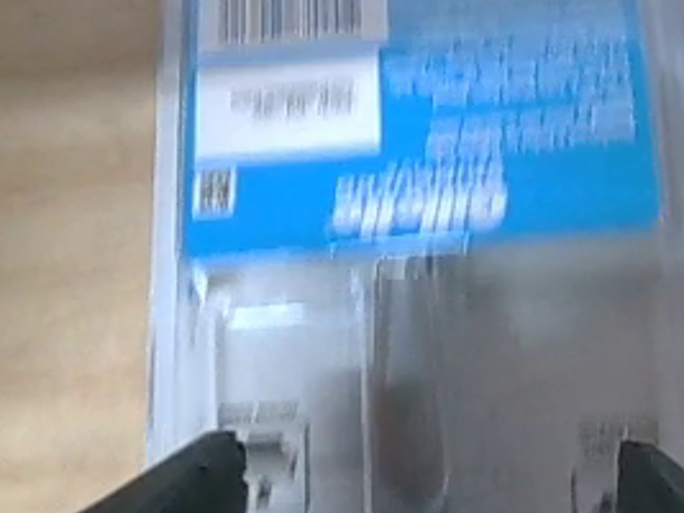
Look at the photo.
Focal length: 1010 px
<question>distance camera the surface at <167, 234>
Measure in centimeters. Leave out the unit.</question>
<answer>19.6</answer>
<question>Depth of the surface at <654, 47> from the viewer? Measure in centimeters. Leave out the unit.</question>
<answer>19.2</answer>
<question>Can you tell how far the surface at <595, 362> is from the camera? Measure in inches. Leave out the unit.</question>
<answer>6.8</answer>
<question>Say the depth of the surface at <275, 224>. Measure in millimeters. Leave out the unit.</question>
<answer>172</answer>
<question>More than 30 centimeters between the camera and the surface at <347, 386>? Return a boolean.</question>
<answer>False</answer>
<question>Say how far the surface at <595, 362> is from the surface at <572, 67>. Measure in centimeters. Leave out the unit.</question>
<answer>5.1</answer>
